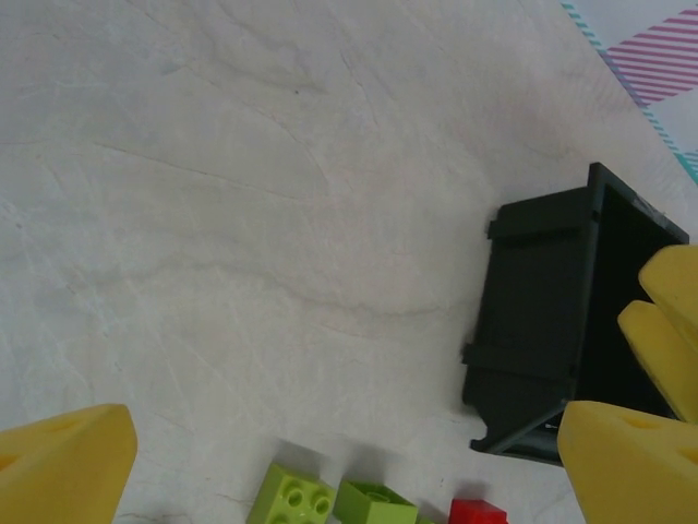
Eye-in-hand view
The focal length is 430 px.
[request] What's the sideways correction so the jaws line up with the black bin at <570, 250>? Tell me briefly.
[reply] Approximately 134mm right.
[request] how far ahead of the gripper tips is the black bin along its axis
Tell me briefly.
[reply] That'd be 161mm.
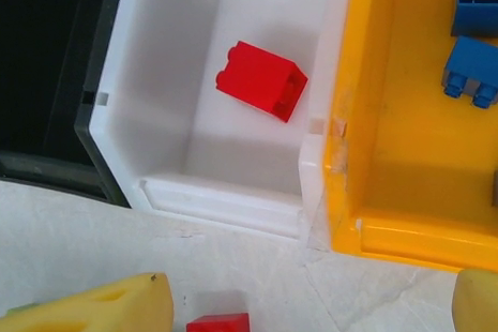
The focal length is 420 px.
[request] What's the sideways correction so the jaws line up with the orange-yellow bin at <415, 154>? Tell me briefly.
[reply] Approximately 60mm right.
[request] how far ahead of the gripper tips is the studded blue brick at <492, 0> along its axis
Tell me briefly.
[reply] That'd be 148mm.
